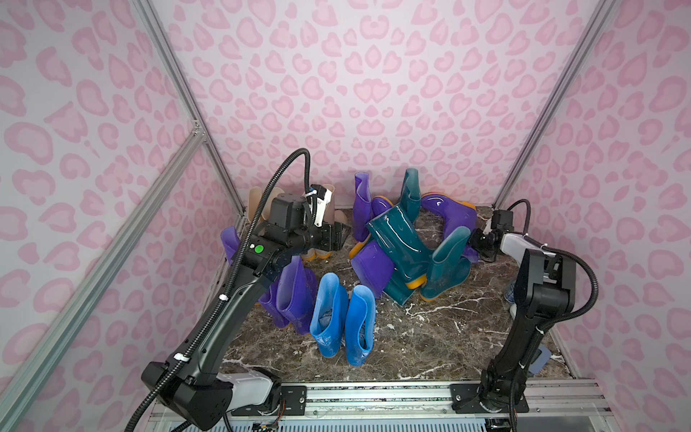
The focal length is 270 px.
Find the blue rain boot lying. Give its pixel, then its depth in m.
(362, 307), 0.658 m
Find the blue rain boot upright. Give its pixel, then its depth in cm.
(329, 293), 76.8 cm
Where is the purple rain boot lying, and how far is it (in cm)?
(365, 209), 90.7 cm
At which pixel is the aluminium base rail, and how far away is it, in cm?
(585, 398), 76.7 cm
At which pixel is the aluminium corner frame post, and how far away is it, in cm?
(88, 293), 53.4 cm
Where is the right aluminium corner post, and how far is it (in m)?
(587, 37), 0.747 m
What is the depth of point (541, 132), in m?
0.959
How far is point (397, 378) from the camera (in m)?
0.791
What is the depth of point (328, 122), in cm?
97.6
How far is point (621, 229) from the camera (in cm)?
70.9
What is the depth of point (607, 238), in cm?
74.8
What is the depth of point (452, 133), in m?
1.001
